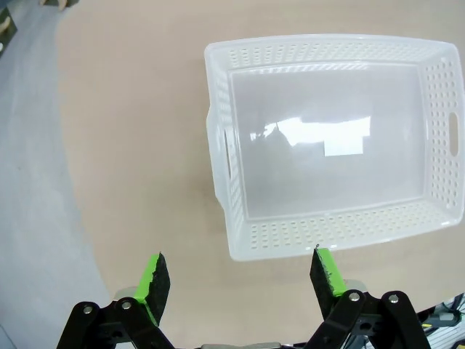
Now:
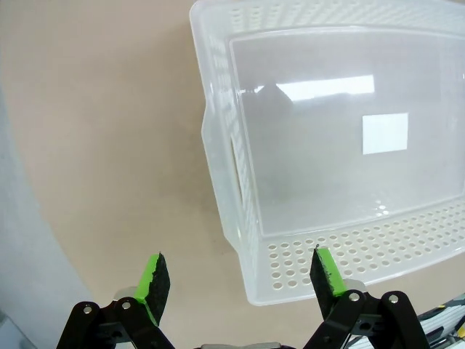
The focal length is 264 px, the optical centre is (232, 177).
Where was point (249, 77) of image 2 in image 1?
[242, 98]
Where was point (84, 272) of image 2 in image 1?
[99, 248]
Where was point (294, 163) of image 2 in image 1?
[272, 161]
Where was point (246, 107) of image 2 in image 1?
[239, 119]
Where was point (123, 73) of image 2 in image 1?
[156, 89]
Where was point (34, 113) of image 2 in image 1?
[82, 111]
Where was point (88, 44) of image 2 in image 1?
[132, 66]
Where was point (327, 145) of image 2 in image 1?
[297, 148]
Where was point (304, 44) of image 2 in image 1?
[281, 76]
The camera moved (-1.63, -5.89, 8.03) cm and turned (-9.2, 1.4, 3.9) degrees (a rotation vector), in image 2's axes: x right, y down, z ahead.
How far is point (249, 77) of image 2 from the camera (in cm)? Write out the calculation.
In image 1: (242, 98)
Lens distortion: too large to triangulate
Depth by eye ≈ 19.7 cm
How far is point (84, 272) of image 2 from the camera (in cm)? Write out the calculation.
In image 1: (99, 248)
Lens distortion: too large to triangulate
Depth by eye ≈ 29.0 cm
